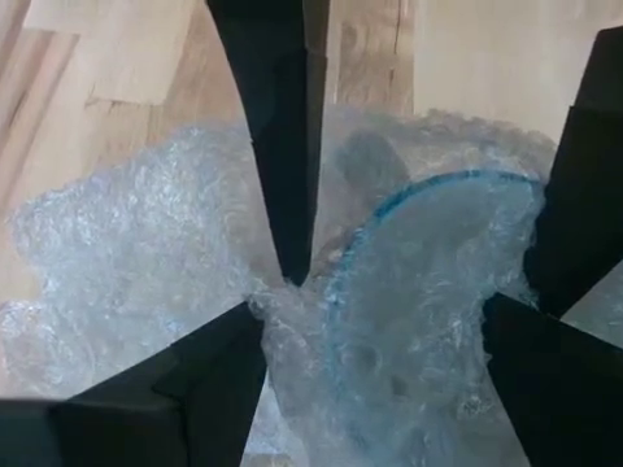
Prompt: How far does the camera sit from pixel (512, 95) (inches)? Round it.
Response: Roughly 10 inches.

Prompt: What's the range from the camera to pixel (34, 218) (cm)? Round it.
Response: The depth is 20 centimetres.

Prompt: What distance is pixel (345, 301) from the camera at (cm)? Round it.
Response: 10 centimetres or so.

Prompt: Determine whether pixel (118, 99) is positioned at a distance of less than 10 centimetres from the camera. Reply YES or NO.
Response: NO

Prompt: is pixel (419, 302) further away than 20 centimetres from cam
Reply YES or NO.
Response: NO

